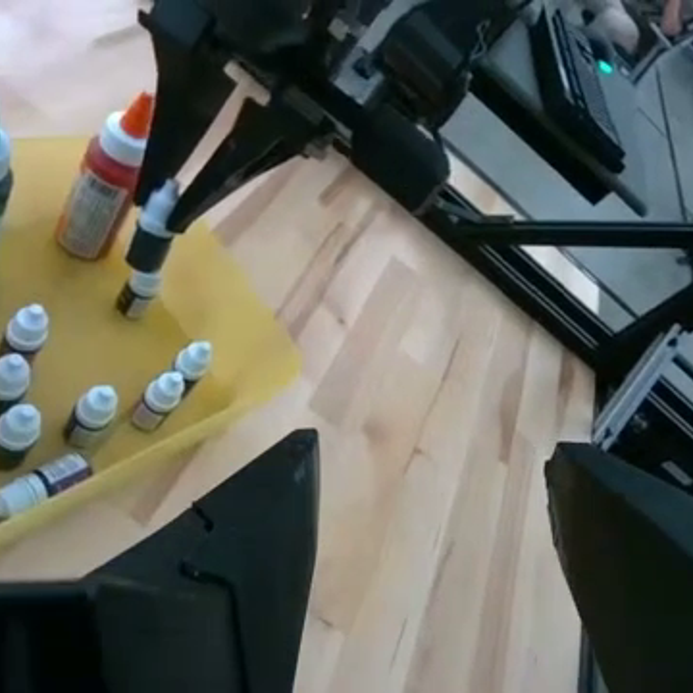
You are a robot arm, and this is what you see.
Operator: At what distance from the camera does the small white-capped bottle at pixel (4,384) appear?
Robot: 0.288 metres.
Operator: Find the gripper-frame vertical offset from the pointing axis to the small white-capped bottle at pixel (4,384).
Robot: Down 0.057 metres.
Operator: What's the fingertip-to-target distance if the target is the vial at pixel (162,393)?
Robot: 0.257 metres.
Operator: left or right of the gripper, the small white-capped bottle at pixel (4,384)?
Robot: Left.
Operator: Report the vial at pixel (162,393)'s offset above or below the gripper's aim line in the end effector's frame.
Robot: Down 0.079 metres.
